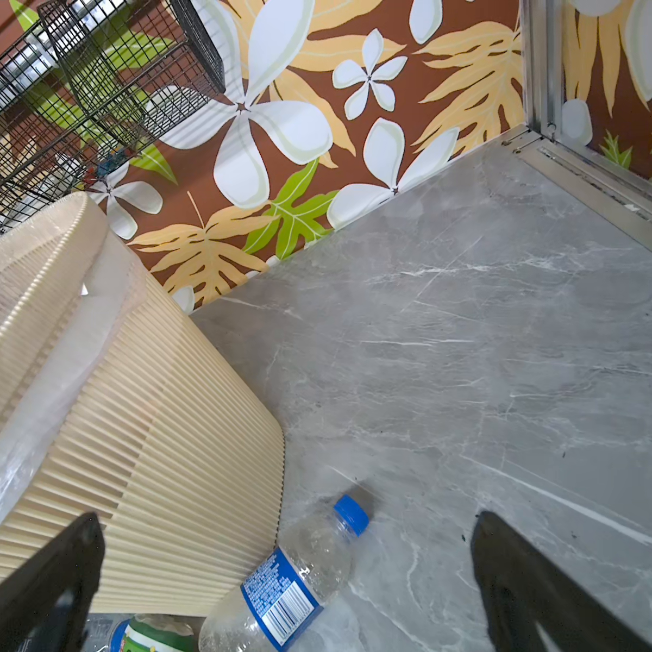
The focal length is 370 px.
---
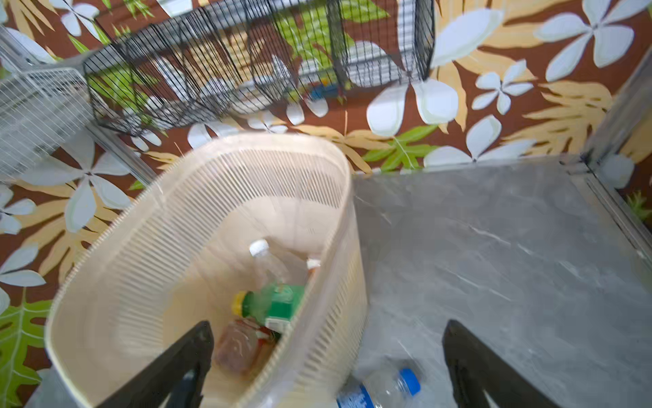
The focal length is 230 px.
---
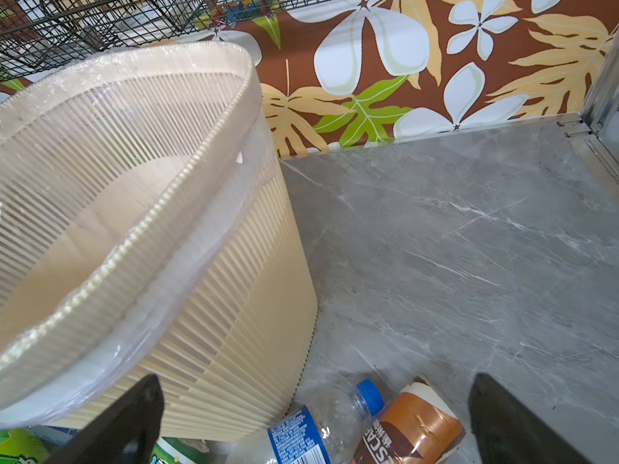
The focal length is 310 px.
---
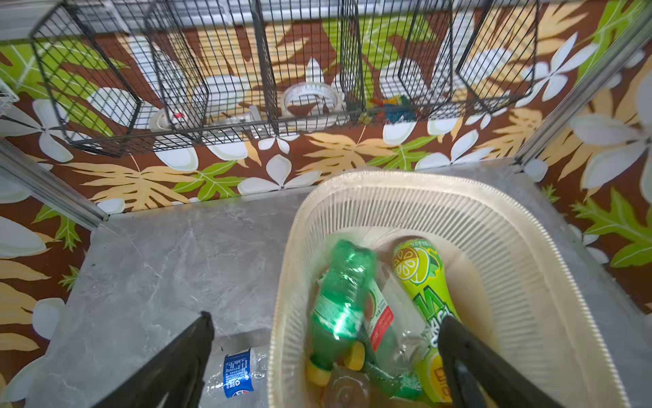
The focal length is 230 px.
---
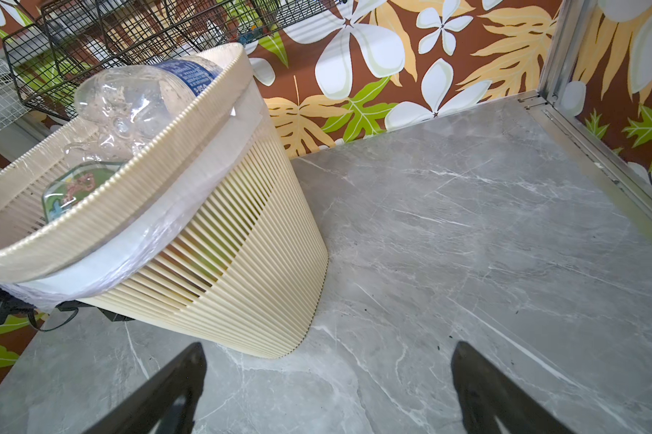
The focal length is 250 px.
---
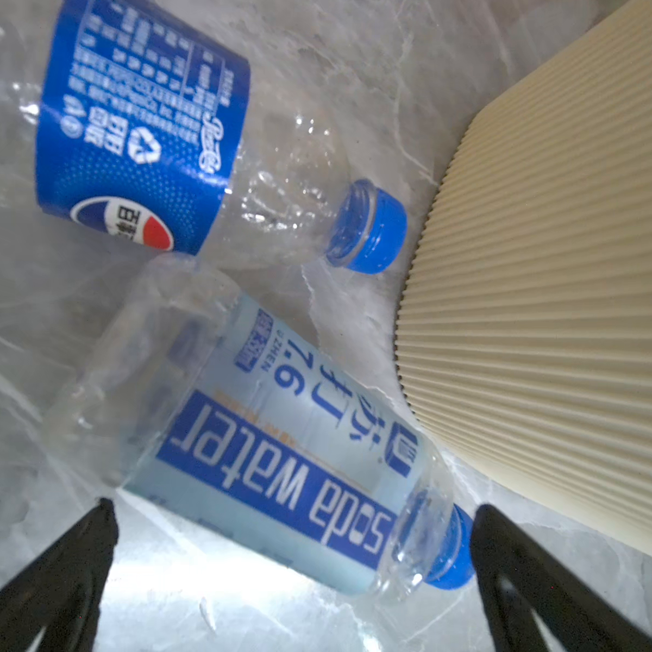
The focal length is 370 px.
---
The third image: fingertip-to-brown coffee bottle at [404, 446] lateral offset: right: 8.0 cm
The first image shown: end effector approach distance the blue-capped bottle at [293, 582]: 10.4 cm
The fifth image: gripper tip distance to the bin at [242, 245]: 14.3 cm
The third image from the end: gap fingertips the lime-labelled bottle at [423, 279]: 23.4 cm
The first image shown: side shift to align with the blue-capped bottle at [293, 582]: right: 0.9 cm
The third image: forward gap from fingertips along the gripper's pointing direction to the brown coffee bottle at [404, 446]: 8.6 cm
